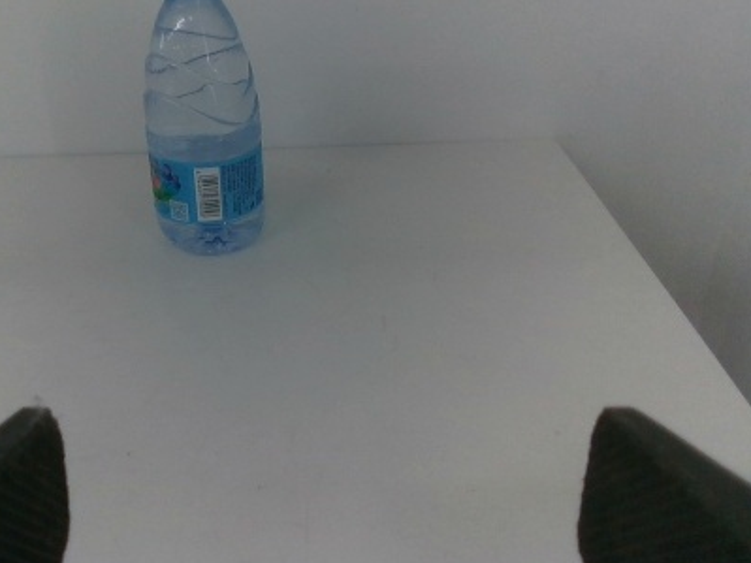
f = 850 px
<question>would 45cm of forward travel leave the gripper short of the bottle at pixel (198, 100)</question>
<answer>No.</answer>
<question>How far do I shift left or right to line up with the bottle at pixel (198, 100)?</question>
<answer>Left 51mm.</answer>
